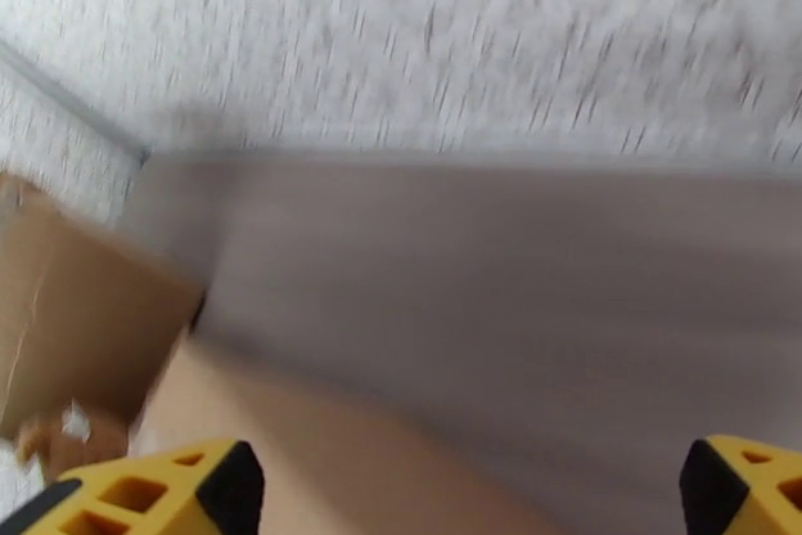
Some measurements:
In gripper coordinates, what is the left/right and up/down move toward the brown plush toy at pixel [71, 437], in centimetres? left 30.1 / down 19.3
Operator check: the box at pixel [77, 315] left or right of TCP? left
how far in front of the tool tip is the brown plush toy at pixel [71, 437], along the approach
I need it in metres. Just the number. 0.109
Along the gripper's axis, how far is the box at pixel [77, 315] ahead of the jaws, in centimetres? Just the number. 21.3
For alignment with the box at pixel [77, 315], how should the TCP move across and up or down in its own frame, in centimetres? left 34.3 / down 16.0
